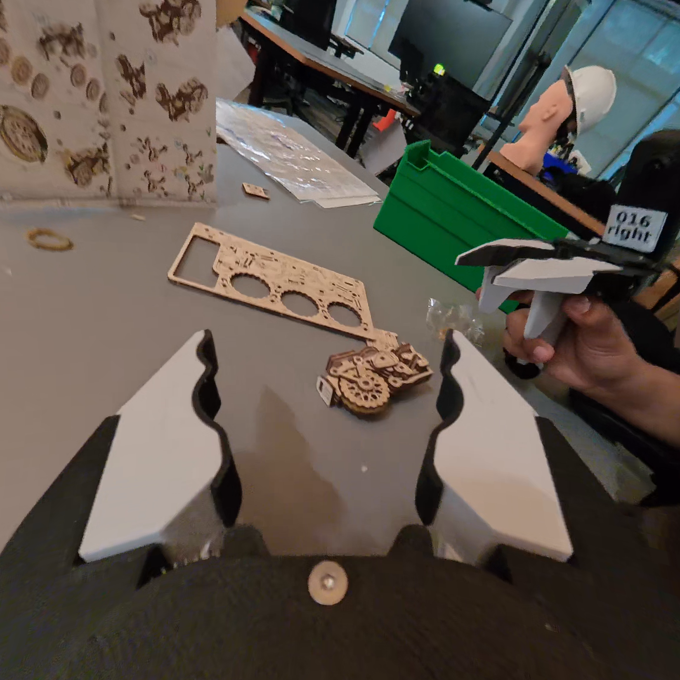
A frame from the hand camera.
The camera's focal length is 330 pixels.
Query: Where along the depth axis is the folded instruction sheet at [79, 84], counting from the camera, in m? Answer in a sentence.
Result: The camera sees the folded instruction sheet at [79, 84] at a depth of 0.216 meters.
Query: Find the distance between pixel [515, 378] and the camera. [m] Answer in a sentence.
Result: The scene depth at pixel [515, 378] is 0.360 meters.
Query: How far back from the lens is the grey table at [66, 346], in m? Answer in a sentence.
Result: From the viewpoint of this photo, the grey table at [66, 346] is 0.170 meters away.
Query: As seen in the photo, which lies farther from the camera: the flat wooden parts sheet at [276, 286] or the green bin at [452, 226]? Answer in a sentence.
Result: Checking the flat wooden parts sheet at [276, 286] against the green bin at [452, 226], the farther from the camera turns out to be the green bin.
